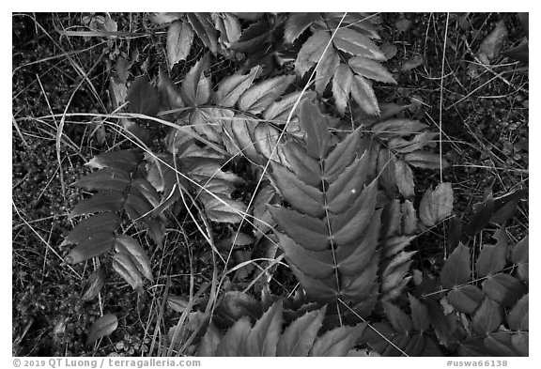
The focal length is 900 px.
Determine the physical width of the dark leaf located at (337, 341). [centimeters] 2.9 cm
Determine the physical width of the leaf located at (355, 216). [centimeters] 2.6 cm
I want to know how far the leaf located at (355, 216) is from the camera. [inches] 36.3 in
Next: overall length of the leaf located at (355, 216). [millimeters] 76 mm
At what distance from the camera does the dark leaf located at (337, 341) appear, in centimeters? 93.0 cm
